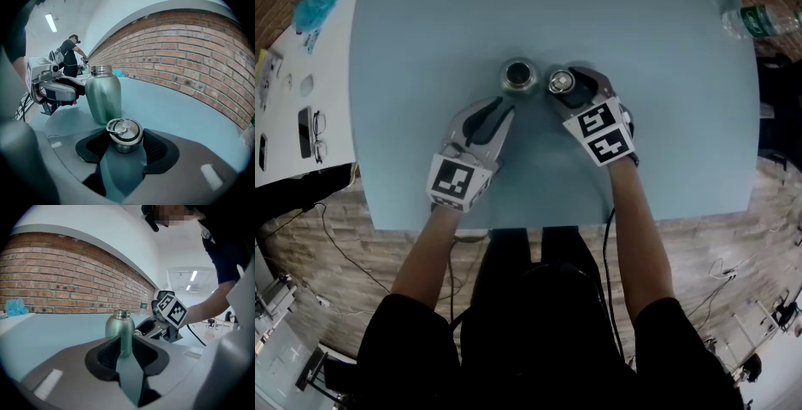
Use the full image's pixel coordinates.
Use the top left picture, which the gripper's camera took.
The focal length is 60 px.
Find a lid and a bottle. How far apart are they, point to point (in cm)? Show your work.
Lid: at (124, 134), depth ≈ 7.1 cm
Bottle: at (103, 98), depth ≈ 9.5 cm
Offset in the image plane ≈ 5.9 cm
Depth offset = 9.5 - 7.1 = 2.4 cm
Straight-line distance = √(offset in the image plane² + depth offset²) = √(5.9² + 2.4²) = 6.4 cm
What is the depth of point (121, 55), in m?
0.66
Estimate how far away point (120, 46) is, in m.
0.63
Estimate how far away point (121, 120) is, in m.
0.09
